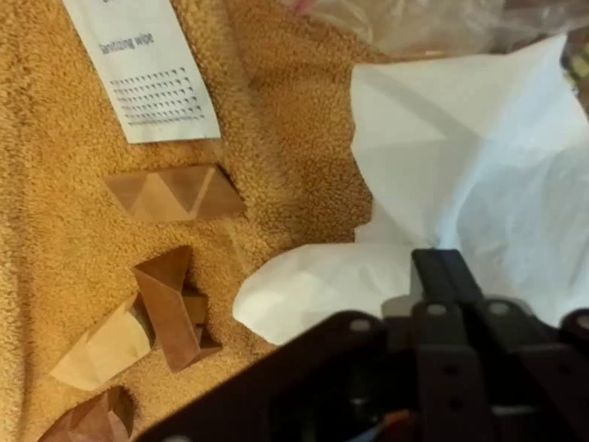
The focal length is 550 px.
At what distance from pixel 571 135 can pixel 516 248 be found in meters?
0.039

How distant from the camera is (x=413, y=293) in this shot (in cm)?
15.1

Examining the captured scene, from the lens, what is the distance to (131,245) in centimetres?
27.9

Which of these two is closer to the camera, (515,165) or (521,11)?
(515,165)

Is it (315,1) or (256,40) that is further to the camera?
(256,40)

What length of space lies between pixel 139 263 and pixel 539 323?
21.1cm

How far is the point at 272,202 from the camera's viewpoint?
235 millimetres

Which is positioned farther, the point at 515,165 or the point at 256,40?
the point at 256,40

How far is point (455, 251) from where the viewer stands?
15.9cm

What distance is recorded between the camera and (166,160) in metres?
0.247

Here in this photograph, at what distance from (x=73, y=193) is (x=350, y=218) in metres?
0.135

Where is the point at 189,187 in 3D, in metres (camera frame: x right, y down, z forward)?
(-0.042, -0.014, 0.228)

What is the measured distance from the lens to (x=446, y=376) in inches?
3.71

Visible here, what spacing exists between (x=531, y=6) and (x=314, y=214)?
0.384ft

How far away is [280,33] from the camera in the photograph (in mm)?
209

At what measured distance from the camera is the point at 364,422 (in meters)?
0.122

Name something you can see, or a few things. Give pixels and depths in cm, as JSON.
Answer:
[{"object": "cloth", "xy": [548, 217], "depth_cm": 16.7}]

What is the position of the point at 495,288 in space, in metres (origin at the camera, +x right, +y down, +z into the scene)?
(0.063, 0.021, 0.169)
